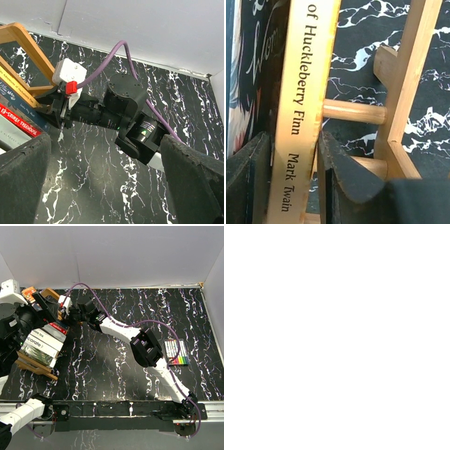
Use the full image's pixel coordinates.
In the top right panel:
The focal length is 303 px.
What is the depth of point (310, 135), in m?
0.126
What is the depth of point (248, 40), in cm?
10.8
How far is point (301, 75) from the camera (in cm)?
11.8
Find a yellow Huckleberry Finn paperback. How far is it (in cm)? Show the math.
Pixel: (308, 37)
Endpoints: (282, 77), (326, 82)
Size in the image = √((326 − 282)² + (82 − 77)²) = 44 px
Actual size ≈ 1.7 cm
Depth = focal length × actual size ÷ size in the image = 303 × 1.7 ÷ 44 = 11.7 cm
